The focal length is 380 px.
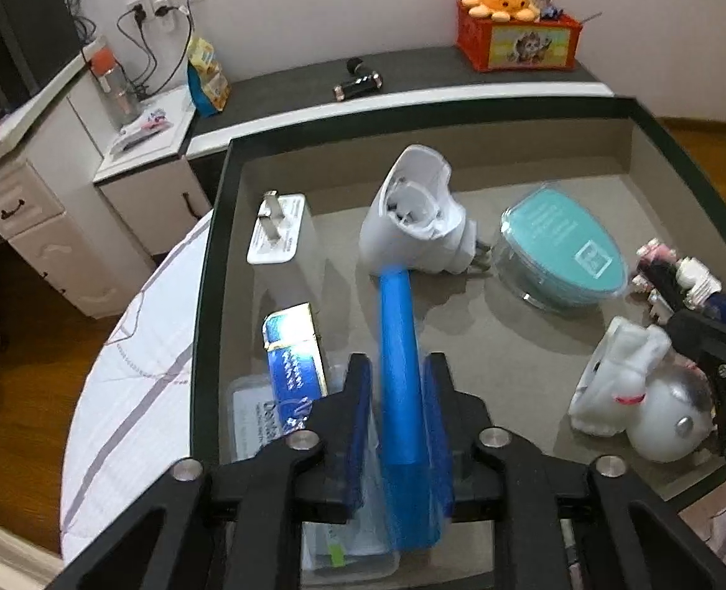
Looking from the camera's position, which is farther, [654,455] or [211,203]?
[211,203]

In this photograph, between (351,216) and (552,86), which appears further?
(552,86)

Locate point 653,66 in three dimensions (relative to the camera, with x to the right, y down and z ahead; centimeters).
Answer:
(117.8, -91.8, 101.6)

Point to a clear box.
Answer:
(252, 417)

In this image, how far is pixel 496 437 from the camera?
0.07 metres

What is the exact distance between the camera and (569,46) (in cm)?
81.2

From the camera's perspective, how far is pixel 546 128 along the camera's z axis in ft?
0.71

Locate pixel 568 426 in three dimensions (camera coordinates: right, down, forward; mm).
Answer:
(94, 63, 153)

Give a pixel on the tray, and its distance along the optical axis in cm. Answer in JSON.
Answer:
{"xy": [213, 256], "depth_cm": 16.9}

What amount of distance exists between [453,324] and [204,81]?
101.0 cm

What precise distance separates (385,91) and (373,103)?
70 millimetres

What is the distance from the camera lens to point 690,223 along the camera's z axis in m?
0.17

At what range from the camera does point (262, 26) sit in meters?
0.90

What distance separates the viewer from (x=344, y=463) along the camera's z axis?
0.07m

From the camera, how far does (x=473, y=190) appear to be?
0.771 ft

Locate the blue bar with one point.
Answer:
(398, 330)

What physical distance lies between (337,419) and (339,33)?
1.18 m

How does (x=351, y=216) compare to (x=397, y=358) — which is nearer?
(x=397, y=358)

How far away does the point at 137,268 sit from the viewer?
105.5 cm

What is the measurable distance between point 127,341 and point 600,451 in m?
0.27
